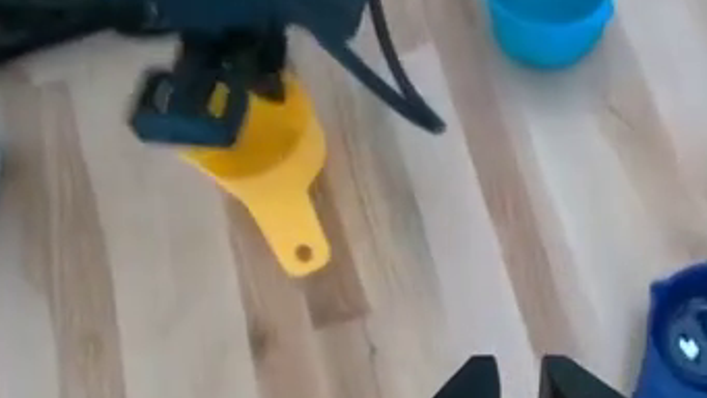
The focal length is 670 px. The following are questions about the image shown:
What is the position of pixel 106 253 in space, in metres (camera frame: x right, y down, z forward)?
(-0.172, 0.041, 0.507)

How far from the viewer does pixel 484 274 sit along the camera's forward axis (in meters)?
0.430

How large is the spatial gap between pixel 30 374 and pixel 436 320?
28.0cm

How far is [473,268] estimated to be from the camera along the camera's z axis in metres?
0.433

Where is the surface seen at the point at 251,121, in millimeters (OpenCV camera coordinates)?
(-59, -46, 428)

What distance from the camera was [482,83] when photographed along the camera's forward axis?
1.608 ft

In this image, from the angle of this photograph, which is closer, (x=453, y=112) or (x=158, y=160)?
(x=453, y=112)

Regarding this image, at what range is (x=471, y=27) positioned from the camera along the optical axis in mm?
512

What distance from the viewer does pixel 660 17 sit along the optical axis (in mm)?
477

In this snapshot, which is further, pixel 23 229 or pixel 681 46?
pixel 23 229

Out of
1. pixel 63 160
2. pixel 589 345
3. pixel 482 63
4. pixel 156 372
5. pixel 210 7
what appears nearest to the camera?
pixel 210 7

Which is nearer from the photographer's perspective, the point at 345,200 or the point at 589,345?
the point at 589,345

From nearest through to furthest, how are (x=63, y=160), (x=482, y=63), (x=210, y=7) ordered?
(x=210, y=7) → (x=482, y=63) → (x=63, y=160)

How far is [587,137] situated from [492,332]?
0.152 meters

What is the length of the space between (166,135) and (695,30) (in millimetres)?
366

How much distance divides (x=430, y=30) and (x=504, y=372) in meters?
0.265

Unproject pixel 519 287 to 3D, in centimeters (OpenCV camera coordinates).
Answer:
(10.7, 5.6, 42.0)

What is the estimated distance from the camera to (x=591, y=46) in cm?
46.4

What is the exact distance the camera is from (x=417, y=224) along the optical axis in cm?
45.6

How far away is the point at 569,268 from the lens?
0.417 m

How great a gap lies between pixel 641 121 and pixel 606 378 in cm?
18.1

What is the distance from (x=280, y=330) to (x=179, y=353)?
0.231 feet

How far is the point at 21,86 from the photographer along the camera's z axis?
592 mm
